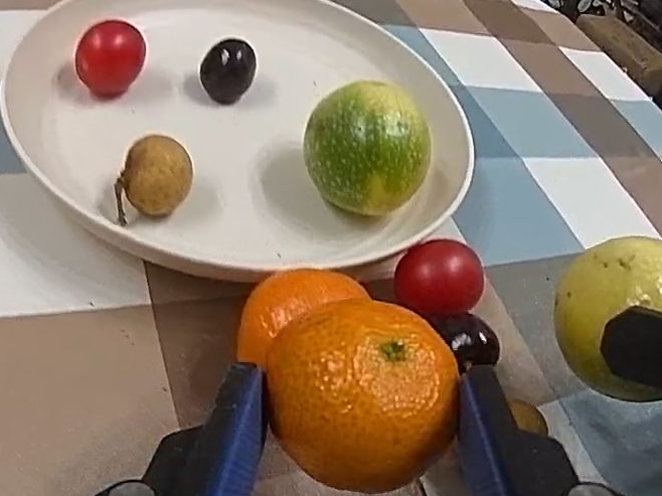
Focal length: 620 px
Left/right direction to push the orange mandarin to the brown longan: left.
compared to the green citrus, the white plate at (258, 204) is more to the left in this shot.
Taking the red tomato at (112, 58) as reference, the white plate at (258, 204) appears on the right side in the photo.
